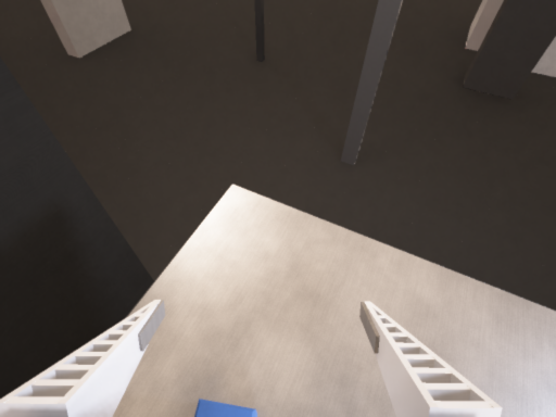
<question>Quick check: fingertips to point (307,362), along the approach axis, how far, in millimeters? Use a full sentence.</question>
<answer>Counting only the direction the gripper points, point (307,362) is ahead of the jaw tips by 29mm.</answer>
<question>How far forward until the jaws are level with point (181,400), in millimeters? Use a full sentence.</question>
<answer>The approach-axis offset between the TCP and point (181,400) is 9mm.</answer>
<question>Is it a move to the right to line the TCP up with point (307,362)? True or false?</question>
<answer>true</answer>
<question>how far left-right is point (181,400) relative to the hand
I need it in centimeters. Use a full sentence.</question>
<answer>Measured sideways from the fingers, the position of point (181,400) is 5.2cm to the left.</answer>
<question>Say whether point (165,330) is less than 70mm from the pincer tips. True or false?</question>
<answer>false</answer>
